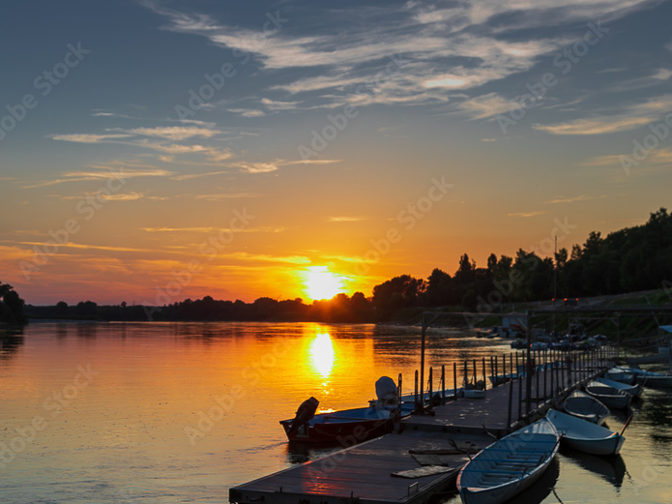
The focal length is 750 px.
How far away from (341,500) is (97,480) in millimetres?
10712

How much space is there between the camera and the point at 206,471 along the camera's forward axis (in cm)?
2913

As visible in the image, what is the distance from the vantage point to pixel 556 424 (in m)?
35.7

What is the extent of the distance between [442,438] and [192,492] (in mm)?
11526

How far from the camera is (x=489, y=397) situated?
45375 millimetres

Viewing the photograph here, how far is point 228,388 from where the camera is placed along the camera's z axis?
59850 millimetres

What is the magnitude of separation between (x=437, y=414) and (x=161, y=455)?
1343cm

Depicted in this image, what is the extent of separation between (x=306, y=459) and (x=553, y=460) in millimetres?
10334

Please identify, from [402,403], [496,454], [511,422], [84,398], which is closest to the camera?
[496,454]

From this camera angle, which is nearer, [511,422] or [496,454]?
[496,454]

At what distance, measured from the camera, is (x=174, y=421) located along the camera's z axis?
4191 centimetres

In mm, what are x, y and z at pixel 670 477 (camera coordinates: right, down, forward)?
(12728, 8615, 29484)

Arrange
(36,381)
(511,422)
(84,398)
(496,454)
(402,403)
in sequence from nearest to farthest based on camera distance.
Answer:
1. (496,454)
2. (511,422)
3. (402,403)
4. (84,398)
5. (36,381)

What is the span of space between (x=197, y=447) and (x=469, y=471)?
14.8 m

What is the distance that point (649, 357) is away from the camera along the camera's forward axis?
2958 inches

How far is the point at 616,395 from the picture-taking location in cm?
5000

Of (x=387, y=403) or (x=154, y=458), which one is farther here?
(x=387, y=403)

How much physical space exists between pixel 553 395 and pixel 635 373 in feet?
67.4

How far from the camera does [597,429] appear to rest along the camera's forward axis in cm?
3449

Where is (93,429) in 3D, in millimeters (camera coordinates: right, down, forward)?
(-12640, 9285, 38305)

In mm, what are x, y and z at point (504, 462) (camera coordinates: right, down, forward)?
(5805, 7317, 26394)

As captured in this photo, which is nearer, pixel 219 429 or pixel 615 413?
pixel 219 429

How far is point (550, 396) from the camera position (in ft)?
152
